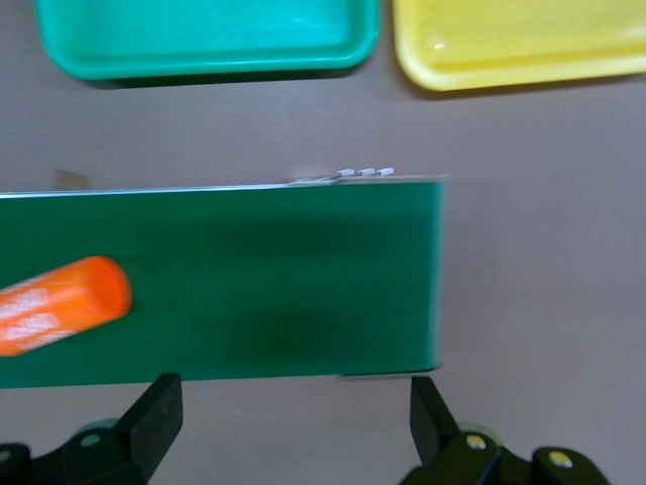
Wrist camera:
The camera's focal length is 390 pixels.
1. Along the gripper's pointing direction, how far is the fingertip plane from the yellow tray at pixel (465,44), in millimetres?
182
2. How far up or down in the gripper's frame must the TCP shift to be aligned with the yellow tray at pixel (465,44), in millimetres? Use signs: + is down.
-205
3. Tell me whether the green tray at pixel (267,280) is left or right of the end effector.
left
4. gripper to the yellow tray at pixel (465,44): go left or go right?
right
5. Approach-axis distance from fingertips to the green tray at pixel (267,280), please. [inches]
5.1
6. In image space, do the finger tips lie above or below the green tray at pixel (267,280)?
below
